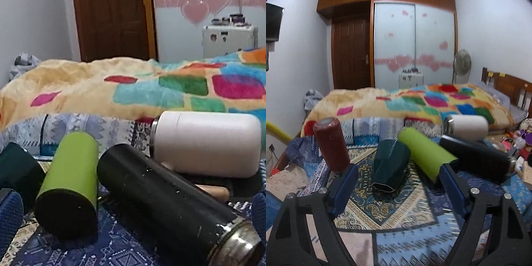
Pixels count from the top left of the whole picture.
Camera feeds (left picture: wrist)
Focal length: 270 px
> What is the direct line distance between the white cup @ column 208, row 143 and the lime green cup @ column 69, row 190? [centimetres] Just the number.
16.7
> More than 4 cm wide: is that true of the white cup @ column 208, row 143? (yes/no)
Yes
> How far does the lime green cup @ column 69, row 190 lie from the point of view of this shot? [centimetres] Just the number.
25.0
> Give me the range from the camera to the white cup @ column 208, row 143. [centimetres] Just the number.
31.6
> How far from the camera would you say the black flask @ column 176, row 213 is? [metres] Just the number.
0.216
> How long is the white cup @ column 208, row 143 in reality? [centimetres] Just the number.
13.6
